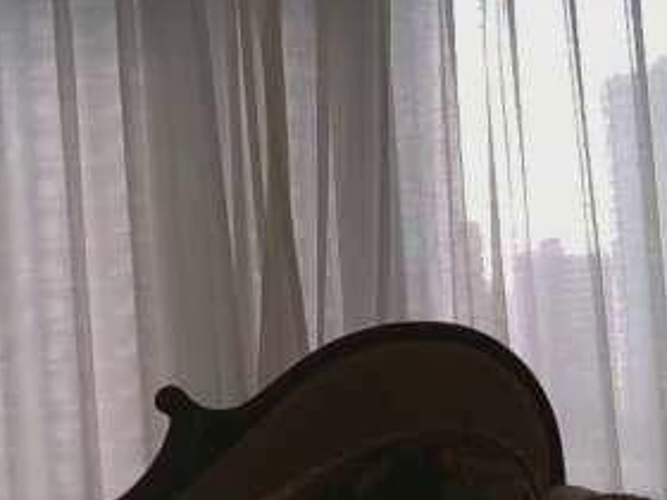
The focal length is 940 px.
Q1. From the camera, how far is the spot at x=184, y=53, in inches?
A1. ~102.4 inches.

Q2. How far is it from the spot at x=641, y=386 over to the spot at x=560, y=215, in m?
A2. ~0.522 meters.

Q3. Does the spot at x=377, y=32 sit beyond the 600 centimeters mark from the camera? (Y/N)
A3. N.

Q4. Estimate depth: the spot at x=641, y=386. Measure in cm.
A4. ~255.3 centimeters.

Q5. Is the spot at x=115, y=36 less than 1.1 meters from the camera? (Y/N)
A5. N.

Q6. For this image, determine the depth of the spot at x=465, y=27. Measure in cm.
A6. ~268.9 centimeters.

